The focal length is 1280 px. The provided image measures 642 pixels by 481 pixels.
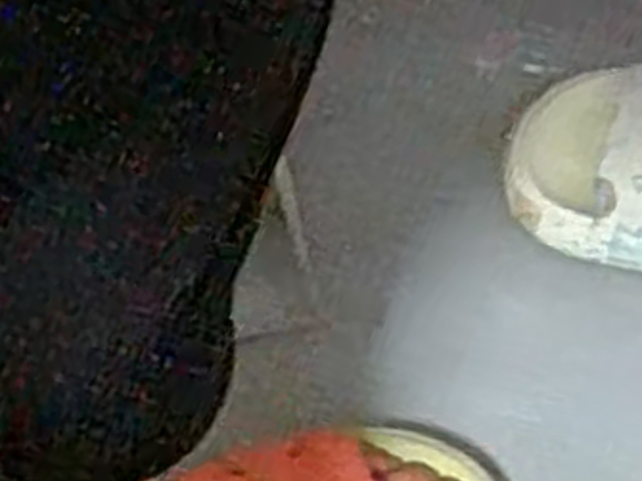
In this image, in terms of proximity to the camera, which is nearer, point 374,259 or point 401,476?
point 401,476

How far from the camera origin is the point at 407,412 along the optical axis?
0.59 m

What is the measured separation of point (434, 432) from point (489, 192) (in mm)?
124

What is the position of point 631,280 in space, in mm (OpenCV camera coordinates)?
(151, 20, 612)

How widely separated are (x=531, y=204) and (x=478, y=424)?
0.368 feet

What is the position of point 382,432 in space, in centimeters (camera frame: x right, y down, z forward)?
(2.8, 8.6, 57.4)

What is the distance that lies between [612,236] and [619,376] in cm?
6.7

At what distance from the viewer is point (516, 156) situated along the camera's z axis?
0.62m

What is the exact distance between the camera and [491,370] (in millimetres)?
598

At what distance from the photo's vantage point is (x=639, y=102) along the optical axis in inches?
23.70

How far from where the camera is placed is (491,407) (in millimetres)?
590

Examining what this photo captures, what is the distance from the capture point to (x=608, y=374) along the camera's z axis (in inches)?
23.33

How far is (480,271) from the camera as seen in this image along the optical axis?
620 mm

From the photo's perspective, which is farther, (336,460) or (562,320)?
(562,320)

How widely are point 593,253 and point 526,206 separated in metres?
0.04

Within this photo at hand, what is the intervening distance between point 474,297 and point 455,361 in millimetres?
34

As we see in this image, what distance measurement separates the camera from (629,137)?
594 millimetres

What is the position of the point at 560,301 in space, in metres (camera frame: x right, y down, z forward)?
(0.116, 0.030, 0.612)

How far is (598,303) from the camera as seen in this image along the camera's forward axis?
0.61 metres

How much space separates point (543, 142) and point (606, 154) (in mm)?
33
